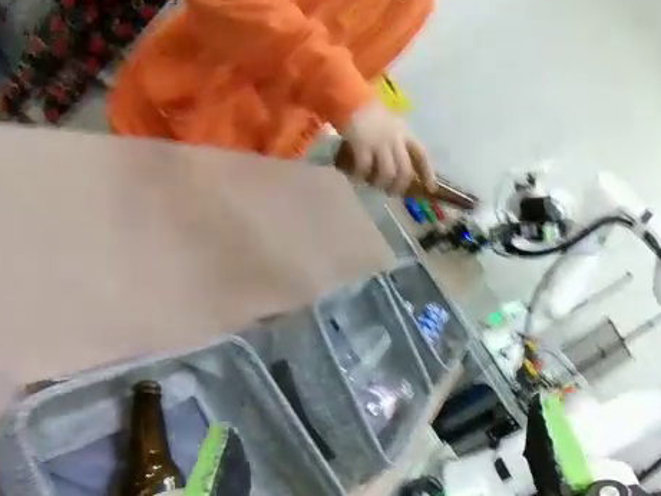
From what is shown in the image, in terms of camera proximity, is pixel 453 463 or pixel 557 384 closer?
pixel 453 463

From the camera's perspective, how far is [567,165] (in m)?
3.339

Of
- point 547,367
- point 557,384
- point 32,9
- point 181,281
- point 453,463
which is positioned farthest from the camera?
point 547,367

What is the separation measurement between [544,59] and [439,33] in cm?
79.1

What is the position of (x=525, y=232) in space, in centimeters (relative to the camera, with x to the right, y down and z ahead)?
(37.0, -3.2, 94.3)

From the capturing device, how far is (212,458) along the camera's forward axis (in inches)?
4.58

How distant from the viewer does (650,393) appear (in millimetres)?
879

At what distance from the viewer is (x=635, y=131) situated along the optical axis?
10.139ft

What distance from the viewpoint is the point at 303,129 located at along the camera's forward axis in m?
1.103

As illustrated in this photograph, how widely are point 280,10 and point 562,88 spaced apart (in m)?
3.223

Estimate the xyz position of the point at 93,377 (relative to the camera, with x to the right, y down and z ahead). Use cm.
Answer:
(-16.5, 8.7, 32.8)

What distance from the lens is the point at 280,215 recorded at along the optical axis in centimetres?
90.9

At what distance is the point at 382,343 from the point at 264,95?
48.0 centimetres

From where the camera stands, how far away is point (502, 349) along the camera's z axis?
7.001 ft

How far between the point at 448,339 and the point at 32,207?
91.3 cm

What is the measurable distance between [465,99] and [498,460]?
3072 millimetres

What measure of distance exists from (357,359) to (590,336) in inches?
86.43

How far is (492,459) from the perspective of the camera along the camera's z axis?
3.329 ft

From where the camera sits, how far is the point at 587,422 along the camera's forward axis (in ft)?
2.890

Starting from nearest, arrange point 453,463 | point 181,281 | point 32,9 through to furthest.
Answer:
point 181,281, point 453,463, point 32,9

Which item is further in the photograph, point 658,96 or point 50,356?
point 658,96

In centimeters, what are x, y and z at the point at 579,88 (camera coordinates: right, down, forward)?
(171.0, -114.0, 322.2)

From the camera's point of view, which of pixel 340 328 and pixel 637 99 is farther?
pixel 637 99
